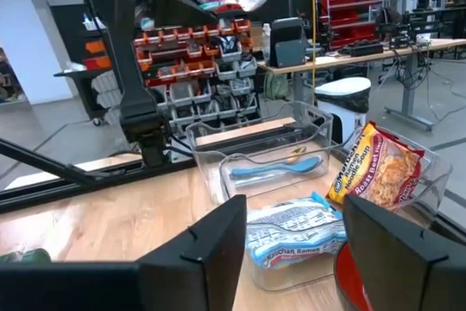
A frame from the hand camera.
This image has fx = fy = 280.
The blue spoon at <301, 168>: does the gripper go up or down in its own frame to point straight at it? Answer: down
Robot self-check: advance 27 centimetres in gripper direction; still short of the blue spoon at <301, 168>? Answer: yes
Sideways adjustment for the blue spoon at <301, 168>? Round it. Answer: 5 centimetres to the right
